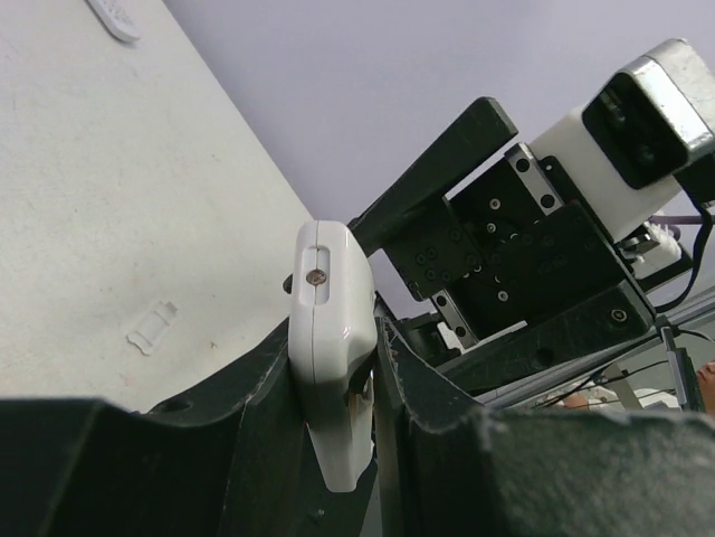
Q1. Estimate the distance that separates the spot at pixel (494, 297) and the spot at pixel (34, 57). Report lengths in centimetres. Answer in a sentence.
A1. Taking depth into account, the spot at pixel (494, 297) and the spot at pixel (34, 57) are 48.8 centimetres apart.

Q2. I want to know how far the spot at pixel (213, 242) is from the camera. Report lengths in centimetres. Answer in a sentence.
A2. The camera's distance to the spot at pixel (213, 242) comes out to 51.2 centimetres.

Q3. What's the distance to the spot at pixel (431, 107) from the camera position, in centimetres? Answer in a sentence.
A3. The camera sees the spot at pixel (431, 107) at a depth of 73.8 centimetres.

Q4. Let me check the distance from the spot at pixel (620, 493) to the spot at pixel (260, 276). Report lengths in centimetres. Answer in a sentence.
A4. The vector from the spot at pixel (620, 493) to the spot at pixel (260, 276) has a length of 54.3 centimetres.

